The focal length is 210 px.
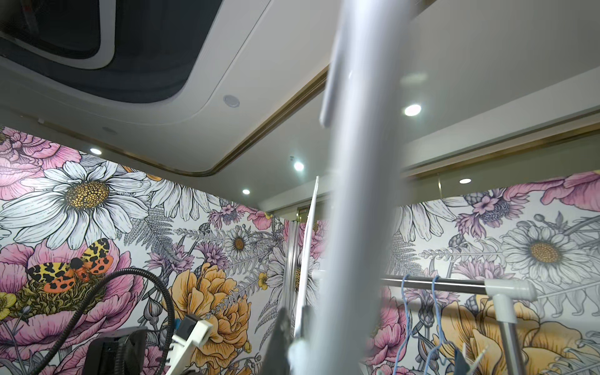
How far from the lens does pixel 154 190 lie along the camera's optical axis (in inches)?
26.56

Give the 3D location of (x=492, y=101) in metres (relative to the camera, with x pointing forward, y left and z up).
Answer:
(1.563, -1.472, 0.659)

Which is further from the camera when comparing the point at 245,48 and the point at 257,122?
the point at 257,122

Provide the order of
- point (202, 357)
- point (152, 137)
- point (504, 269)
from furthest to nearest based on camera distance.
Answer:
point (152, 137), point (202, 357), point (504, 269)

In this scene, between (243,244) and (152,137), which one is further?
(152,137)

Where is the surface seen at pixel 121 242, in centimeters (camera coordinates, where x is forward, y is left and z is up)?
(59.7, 49.3, -12.2)

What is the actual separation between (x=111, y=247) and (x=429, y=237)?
91.0 cm

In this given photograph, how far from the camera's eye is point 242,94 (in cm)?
162.7

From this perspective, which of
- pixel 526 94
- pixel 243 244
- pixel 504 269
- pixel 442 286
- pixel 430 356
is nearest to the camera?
pixel 442 286

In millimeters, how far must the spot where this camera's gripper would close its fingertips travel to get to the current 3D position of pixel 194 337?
322

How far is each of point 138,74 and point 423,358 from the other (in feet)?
6.990

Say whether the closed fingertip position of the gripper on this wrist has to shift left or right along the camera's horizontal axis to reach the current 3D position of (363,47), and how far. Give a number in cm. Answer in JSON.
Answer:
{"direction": "right", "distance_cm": 1.6}

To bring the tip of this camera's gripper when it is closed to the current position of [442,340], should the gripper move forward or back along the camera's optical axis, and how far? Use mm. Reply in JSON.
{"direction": "forward", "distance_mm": 439}

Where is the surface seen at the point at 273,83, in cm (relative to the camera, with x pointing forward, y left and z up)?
(151.8, 15.5, 75.8)

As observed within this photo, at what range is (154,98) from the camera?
1711mm

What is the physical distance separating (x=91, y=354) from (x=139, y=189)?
0.459 meters

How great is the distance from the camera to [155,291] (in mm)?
626

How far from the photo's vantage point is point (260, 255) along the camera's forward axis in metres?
0.881

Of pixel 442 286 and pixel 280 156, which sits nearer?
pixel 442 286

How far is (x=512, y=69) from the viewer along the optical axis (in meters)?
1.342

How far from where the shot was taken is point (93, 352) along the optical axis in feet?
0.989

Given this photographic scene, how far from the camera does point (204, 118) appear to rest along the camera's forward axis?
1.892m

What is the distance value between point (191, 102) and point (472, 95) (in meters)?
2.157

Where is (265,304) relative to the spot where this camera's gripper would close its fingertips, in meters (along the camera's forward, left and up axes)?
(0.762, 0.121, -0.362)

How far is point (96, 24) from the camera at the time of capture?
1.207 m

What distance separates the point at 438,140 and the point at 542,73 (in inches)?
27.58

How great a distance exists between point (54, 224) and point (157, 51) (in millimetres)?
1281
